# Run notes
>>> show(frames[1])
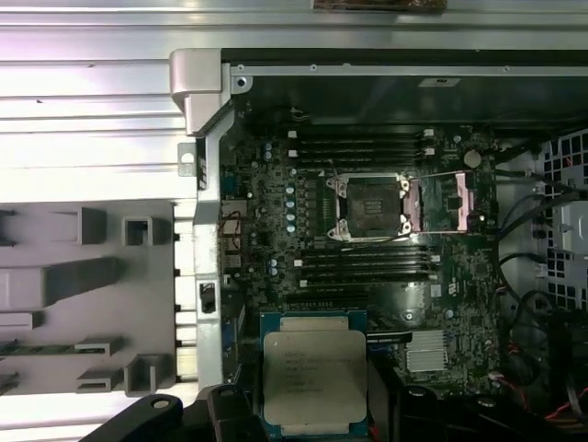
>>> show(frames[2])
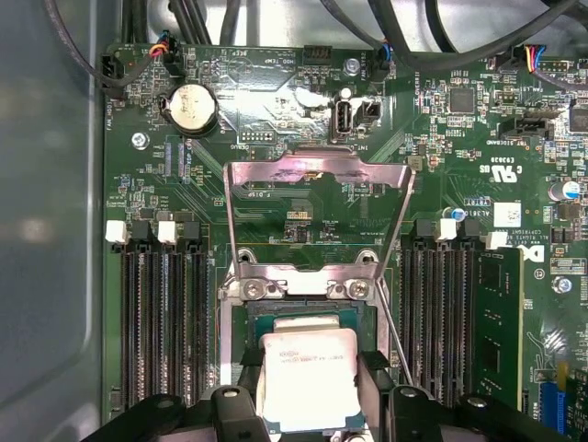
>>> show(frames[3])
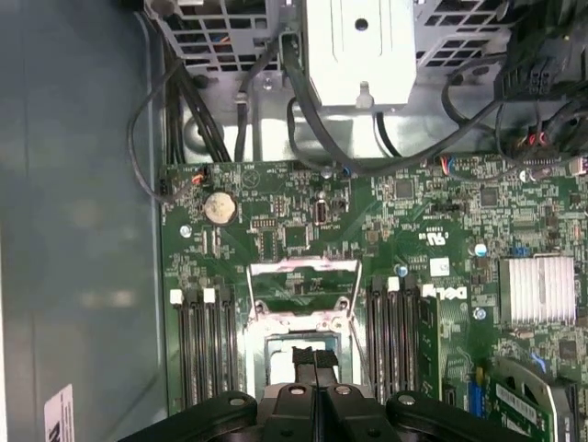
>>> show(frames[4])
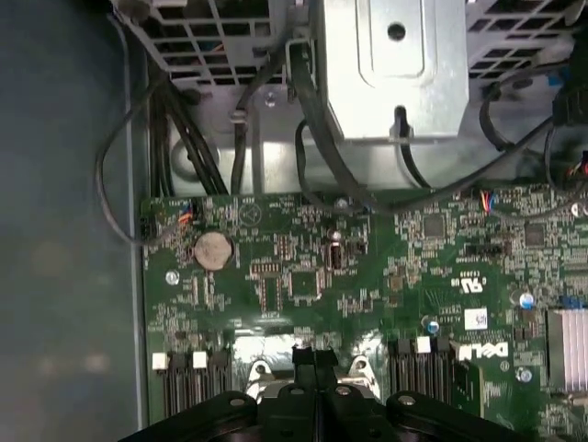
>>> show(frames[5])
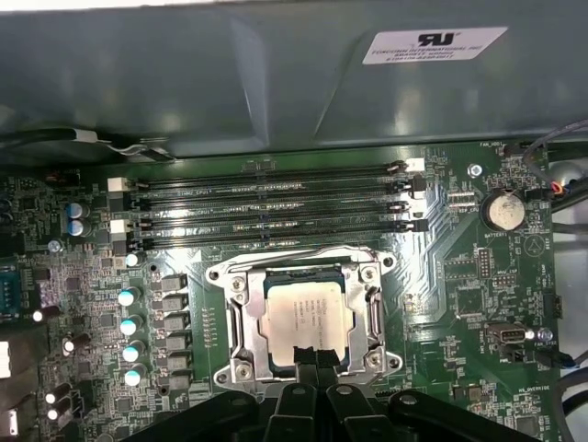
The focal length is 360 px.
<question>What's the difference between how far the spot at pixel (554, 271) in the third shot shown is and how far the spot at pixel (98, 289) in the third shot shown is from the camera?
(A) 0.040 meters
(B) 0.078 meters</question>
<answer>B</answer>
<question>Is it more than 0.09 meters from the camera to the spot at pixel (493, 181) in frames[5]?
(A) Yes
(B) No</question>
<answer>A</answer>
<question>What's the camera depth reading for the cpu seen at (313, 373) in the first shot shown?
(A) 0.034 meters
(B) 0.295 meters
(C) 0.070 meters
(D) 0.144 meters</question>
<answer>D</answer>
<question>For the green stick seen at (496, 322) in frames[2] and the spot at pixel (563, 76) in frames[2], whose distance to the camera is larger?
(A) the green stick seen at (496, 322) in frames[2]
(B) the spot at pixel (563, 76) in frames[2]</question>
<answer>B</answer>
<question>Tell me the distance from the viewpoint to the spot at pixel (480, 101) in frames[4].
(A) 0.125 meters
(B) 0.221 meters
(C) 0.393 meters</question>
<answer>B</answer>
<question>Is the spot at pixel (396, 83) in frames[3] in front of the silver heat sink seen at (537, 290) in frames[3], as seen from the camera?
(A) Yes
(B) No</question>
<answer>A</answer>
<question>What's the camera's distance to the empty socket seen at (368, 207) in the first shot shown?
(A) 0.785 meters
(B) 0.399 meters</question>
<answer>B</answer>
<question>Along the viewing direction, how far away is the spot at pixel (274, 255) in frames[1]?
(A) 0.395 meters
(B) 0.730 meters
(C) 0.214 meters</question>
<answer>A</answer>
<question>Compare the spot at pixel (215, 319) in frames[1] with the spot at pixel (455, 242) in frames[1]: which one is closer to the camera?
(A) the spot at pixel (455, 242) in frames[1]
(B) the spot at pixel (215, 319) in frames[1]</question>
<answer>B</answer>
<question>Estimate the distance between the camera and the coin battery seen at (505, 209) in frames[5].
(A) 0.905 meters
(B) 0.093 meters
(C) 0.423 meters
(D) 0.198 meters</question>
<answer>D</answer>
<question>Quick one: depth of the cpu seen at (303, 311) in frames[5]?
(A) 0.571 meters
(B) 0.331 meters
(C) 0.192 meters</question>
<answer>C</answer>
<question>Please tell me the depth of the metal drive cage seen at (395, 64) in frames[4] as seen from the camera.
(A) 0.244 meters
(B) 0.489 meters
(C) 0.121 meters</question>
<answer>C</answer>
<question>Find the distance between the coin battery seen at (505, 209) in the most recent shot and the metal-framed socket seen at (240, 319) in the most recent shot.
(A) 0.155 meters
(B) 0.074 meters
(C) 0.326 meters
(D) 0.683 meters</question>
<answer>A</answer>
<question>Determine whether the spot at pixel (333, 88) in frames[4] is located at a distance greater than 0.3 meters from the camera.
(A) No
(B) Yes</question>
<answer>A</answer>
